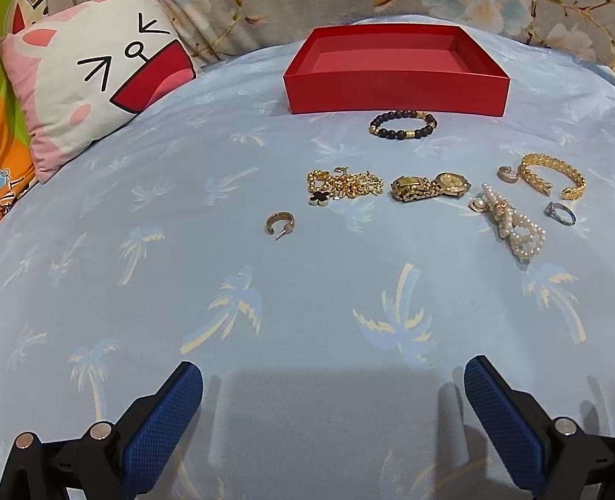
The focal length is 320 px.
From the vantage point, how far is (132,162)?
33.1 centimetres

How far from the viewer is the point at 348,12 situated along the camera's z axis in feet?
1.632

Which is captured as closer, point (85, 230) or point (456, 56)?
point (85, 230)

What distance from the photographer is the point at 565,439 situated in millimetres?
48

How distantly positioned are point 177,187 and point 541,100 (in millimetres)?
464

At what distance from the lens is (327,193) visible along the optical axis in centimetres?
21.5

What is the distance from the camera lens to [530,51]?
1.288ft

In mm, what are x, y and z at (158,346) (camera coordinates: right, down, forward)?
(-79, 50, 151)

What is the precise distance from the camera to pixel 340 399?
120 mm

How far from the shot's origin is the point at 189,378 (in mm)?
104

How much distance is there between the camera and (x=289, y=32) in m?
0.543

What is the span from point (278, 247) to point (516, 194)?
171 millimetres

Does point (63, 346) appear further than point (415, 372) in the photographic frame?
Yes

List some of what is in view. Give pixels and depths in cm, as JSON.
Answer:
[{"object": "light blue sheet", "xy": [310, 304], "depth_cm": 15.6}, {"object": "pink-and-white cartoon pillow", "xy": [96, 80], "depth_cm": 39.1}]

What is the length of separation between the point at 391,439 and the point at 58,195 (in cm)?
45.5

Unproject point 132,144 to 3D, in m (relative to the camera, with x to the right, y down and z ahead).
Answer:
(-0.243, -0.147, 0.380)

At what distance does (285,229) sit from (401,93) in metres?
0.207
